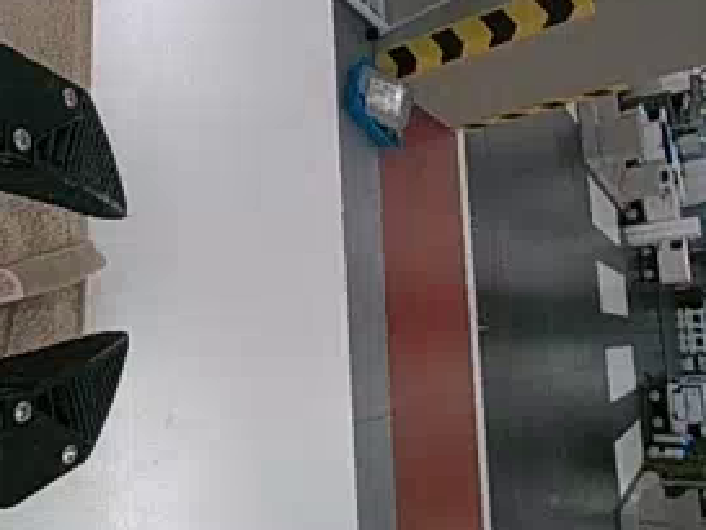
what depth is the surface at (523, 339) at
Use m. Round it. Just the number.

3.64

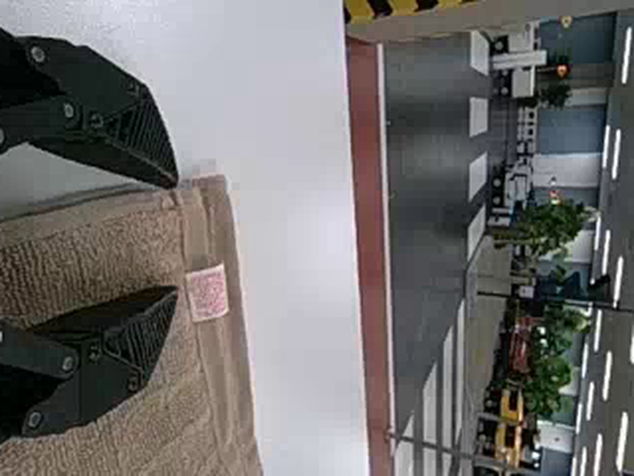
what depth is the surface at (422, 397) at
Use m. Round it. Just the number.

4.38

